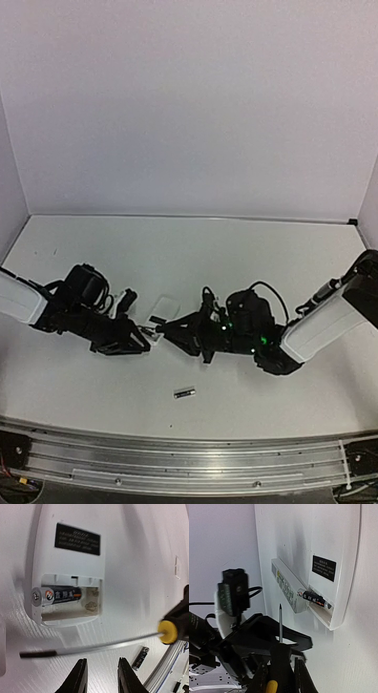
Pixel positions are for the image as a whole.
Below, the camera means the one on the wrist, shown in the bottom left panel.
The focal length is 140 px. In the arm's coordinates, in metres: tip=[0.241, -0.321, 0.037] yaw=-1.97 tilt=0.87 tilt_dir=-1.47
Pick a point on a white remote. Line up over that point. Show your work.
White remote: pixel (70, 561)
Going straight down, the gripper lands at: (77, 651)
Offset right in the image ≈ -0.017 m
Offset up in the image ≈ 0.074 m
Image right, in the arm's axes = (cos(yaw), sin(yaw)) = (cos(-1.97), sin(-1.97)) = (-0.389, -0.921)
Image up, in the arm's axes = (-sin(yaw), cos(yaw)) = (0.921, -0.389)
Move = offset right · image right + offset up · image up = -0.017 · (-0.389, -0.921) + 0.074 · (0.921, -0.389) = (0.075, -0.013) m
Target = tip + move = (0.241, -0.321) + (0.075, -0.013) = (0.316, -0.334) m
Distance to move = √(0.075² + (-0.013)²) = 0.076 m
Lined up already (within 0.02 m)? 0.076 ≥ 0.02, so no
